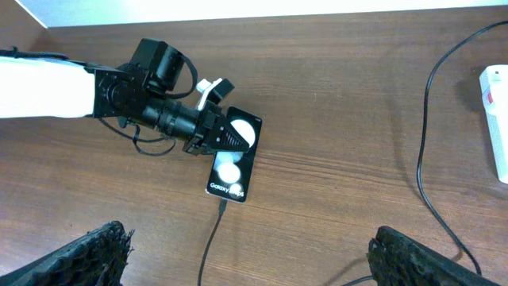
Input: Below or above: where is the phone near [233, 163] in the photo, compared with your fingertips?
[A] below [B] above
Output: B
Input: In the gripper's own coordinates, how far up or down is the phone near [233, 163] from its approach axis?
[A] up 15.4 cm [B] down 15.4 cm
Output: B
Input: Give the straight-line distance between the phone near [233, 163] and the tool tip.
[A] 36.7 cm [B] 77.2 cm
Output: A
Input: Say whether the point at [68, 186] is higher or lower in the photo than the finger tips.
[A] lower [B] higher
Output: B
